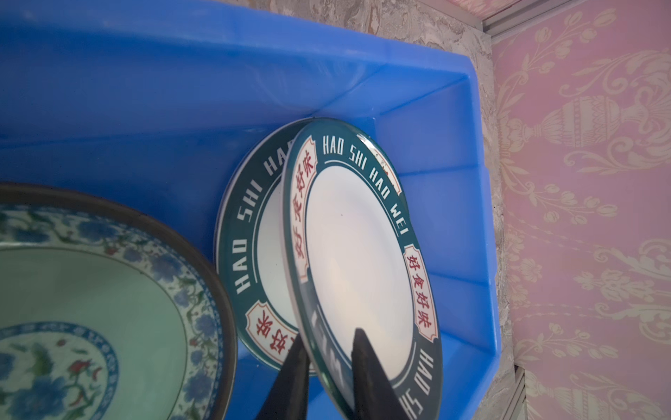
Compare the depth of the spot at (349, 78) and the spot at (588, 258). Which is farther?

the spot at (588, 258)

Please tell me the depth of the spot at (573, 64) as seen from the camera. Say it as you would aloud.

four hundred seventeen millimetres

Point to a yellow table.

no yellow table in this image

